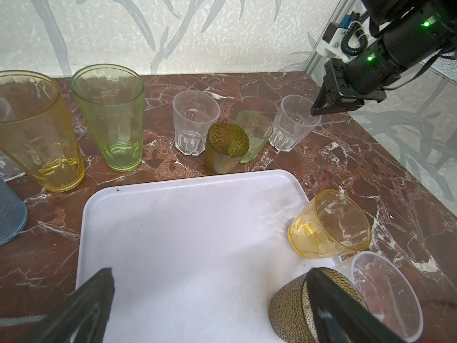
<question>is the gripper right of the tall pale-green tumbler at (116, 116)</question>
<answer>yes</answer>
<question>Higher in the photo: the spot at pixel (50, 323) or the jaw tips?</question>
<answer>the jaw tips</answer>
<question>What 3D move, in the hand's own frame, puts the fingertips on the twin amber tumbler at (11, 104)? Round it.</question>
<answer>24 cm left / 5 cm up / 17 cm forward</answer>
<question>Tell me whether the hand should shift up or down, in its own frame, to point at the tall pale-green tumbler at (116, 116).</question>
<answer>up</answer>
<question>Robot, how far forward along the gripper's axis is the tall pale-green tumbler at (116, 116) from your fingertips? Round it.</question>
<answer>18 cm</answer>
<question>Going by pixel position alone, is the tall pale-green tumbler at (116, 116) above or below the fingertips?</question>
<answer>above</answer>
